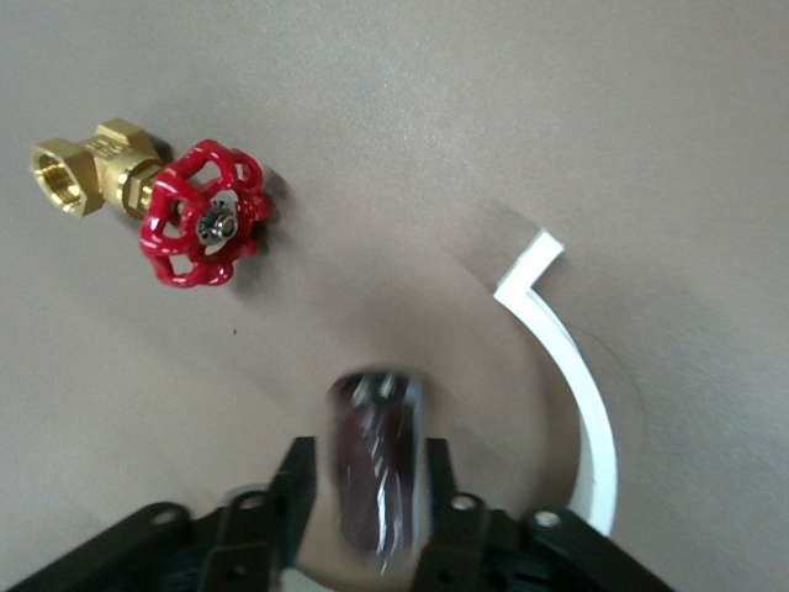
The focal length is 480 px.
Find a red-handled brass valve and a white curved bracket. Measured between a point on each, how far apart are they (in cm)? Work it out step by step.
Red-handled brass valve: pixel (201, 222), depth ≈ 14.7 cm
White curved bracket: pixel (593, 502), depth ≈ 15.4 cm
Difference across the image ≈ 15.3 cm
Depth difference = 15.4 - 14.7 = 0.7 cm
Straight-line distance = √(difference across the image² + depth difference²) = √(15.3² + 0.7²) = 15.3 cm
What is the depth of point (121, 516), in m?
0.22
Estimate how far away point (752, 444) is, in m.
0.16
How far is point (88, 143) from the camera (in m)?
0.17
